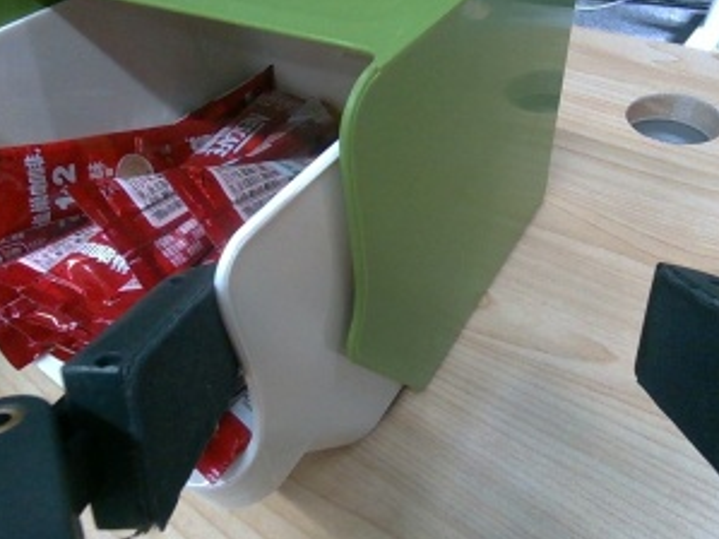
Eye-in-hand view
closest between the green cover located at (x=453, y=172) and the white wall located at (x=287, y=316): The white wall.
range the green cover located at (x=453, y=172) to the white wall located at (x=287, y=316): 70 mm.
viewer distance to the spot at pixel (x=472, y=311): 210 mm.
d_depth(the spot at pixel (x=361, y=306), the spot at pixel (x=188, y=470)): 34 mm.
the spot at pixel (x=316, y=239) depth (from camera): 90 mm.
depth reading for the spot at pixel (x=328, y=306): 102 mm.
